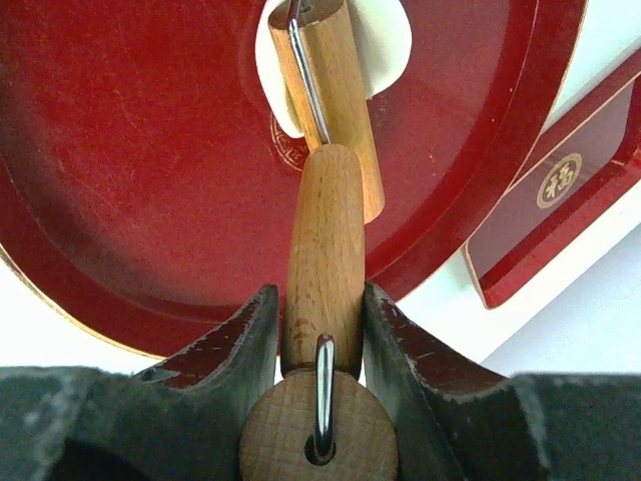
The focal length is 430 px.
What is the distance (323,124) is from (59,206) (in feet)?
0.36

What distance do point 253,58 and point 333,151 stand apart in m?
0.06

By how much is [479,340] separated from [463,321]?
0.261 feet

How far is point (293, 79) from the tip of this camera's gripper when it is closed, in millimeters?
80

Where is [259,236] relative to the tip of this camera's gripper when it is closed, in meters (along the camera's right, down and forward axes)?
(-0.033, -0.020, 0.090)

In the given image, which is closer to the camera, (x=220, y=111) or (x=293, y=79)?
(x=293, y=79)

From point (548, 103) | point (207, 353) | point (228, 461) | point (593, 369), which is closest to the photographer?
point (228, 461)

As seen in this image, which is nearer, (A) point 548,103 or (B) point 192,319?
(B) point 192,319

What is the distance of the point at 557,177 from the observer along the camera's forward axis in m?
0.38

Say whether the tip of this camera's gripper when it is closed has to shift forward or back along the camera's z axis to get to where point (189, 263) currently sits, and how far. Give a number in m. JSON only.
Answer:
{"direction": "forward", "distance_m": 0.075}

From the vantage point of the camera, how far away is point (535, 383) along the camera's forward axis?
3.4cm

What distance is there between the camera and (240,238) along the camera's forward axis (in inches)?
9.16

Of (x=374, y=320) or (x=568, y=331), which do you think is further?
(x=568, y=331)

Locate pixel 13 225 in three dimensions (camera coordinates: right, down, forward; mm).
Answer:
(-112, -5, 155)

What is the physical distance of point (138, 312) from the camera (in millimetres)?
218

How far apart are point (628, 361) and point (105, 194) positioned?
641 mm

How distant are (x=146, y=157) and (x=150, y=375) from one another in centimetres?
13.1

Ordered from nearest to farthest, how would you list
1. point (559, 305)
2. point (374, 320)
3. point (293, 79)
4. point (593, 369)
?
point (374, 320) < point (293, 79) < point (593, 369) < point (559, 305)

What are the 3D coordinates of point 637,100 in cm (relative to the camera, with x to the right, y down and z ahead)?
(28.4, -12.5, 38.3)

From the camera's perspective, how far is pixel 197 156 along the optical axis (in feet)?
0.63

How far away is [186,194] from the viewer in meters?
0.20

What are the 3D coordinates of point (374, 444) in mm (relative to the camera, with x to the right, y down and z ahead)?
(10, 39, 83)

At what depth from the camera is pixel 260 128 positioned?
7.92 inches

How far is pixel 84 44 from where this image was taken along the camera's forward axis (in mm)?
146

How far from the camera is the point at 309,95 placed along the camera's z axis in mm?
165

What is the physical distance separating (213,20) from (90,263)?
117mm

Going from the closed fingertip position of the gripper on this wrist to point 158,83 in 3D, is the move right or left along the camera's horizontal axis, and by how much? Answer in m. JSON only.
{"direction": "left", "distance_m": 0.062}
